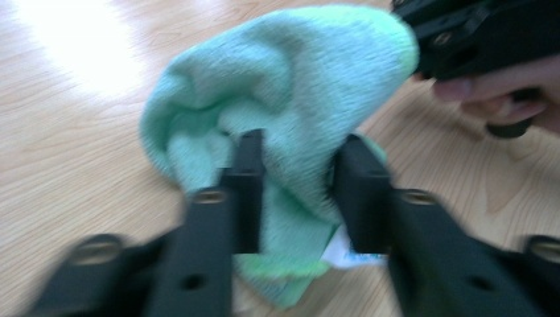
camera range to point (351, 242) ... 7.9 centimeters
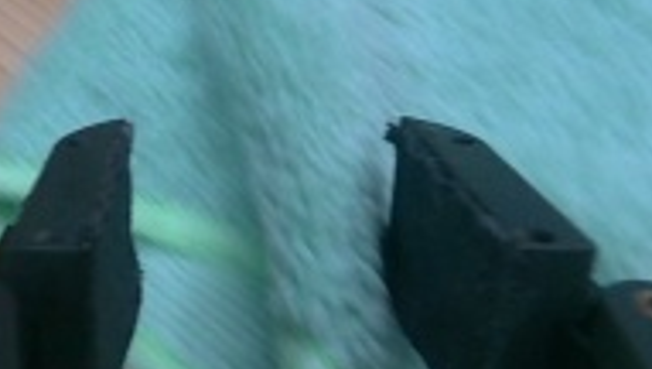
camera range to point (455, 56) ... 13.6 centimeters
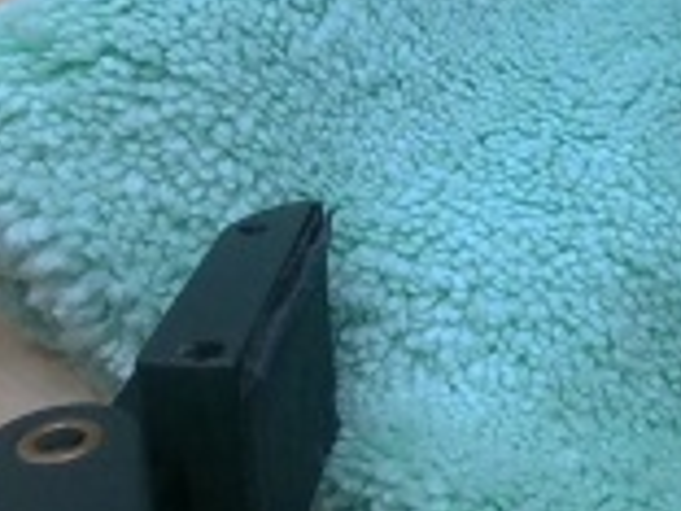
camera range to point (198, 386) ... 7.0 centimeters
